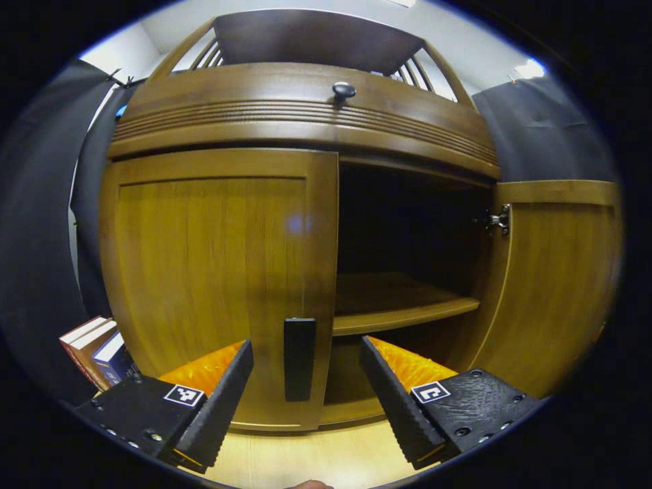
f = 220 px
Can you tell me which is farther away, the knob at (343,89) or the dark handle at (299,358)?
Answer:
The dark handle
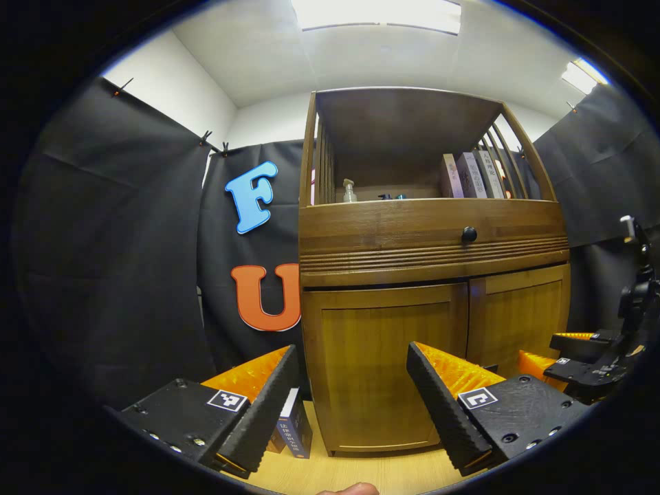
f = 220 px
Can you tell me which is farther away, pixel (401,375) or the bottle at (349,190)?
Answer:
The bottle at (349,190)
